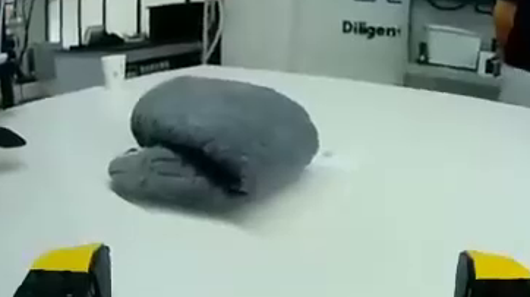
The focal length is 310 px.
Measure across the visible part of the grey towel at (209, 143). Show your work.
Actual size ≈ 19.0 cm
Endpoints: (134, 135), (313, 155)
Size in pixels = √((313 − 134)² + (155 − 135)²) = 180 px
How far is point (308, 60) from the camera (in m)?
2.711
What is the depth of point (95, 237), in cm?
20.8
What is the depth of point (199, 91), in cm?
31.8
